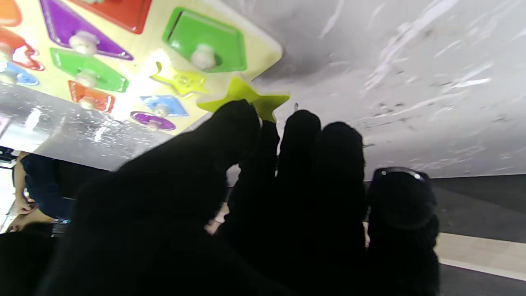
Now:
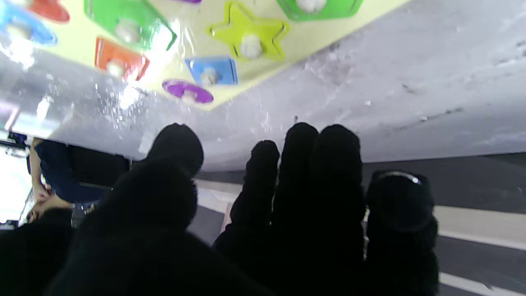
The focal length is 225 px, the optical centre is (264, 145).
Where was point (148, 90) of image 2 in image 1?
[120, 119]
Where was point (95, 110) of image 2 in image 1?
[78, 133]
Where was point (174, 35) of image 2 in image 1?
[125, 81]
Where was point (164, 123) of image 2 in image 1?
[140, 145]
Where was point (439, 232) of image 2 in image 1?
hidden
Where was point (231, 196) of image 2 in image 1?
hidden
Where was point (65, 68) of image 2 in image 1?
[49, 101]
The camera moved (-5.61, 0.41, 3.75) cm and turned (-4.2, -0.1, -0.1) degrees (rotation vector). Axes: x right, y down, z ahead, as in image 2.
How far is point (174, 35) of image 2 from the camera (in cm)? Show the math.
Same point in image 1: (125, 81)
Lens distortion: small
With the camera's turn undone = (125, 81) rotated by (4.2, 0.1, 0.1) degrees = (122, 63)
Shift in x = 122 - 174 = -52 px
Pixels from centre = 122 - 264 = -142 px
Depth = (focal length · move right - pixels from centre · move ahead) / shift = (225 · (-5.61) - (-142) · 3.75) / (-52) = (-1262.25 - (-532.5)) / (-52) = -729.75 / (-52) = 14.0 cm
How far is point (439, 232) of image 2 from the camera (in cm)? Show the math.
Same point in image 1: hidden, so can't triangulate
Estimated depth ≈ 31.6 cm
